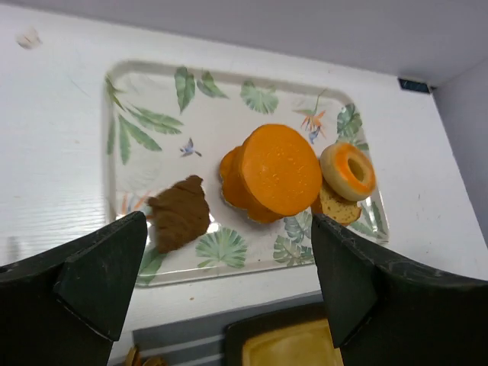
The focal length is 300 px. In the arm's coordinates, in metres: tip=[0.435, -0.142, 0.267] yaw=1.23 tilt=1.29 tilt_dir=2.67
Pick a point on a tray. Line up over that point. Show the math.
Tray: at (173, 118)
Going straight down, the gripper lands at: (151, 268)
Error right in the image ≈ 0.007 m
Error up in the image ≈ 0.207 m
Image right, in the arm's axes = (cos(yaw), sin(yaw)) = (cos(1.23), sin(1.23)) = (0.334, 0.942)
Image up, in the arm's axes = (-sin(yaw), cos(yaw)) = (-0.942, 0.334)
Move = error right * image right + error up * image up = 0.007 * (0.334, 0.942) + 0.207 * (-0.942, 0.334) = (-0.193, 0.076) m
New position = tip + move = (0.435, -0.142) + (-0.193, 0.076) = (0.242, -0.066) m
Length of the move = sqrt((-0.193)^2 + 0.076^2) = 0.207 m
Already lined up (within 0.02 m)? 0.207 >= 0.02, so no
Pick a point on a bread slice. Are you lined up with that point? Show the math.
Bread slice: at (329, 203)
Going straight down, the gripper lands at: (151, 268)
Error right in the image ≈ 0.251 m
Error up in the image ≈ 0.104 m
Image right, in the arm's axes = (cos(yaw), sin(yaw)) = (cos(1.23), sin(1.23)) = (0.334, 0.942)
Image up, in the arm's axes = (-sin(yaw), cos(yaw)) = (-0.942, 0.334)
Move = error right * image right + error up * image up = 0.251 * (0.334, 0.942) + 0.104 * (-0.942, 0.334) = (-0.014, 0.271) m
New position = tip + move = (0.435, -0.142) + (-0.014, 0.271) = (0.421, 0.129) m
Length of the move = sqrt((-0.014)^2 + 0.271^2) = 0.271 m
Lined up (within 0.02 m)? 0.271 >= 0.02, so no
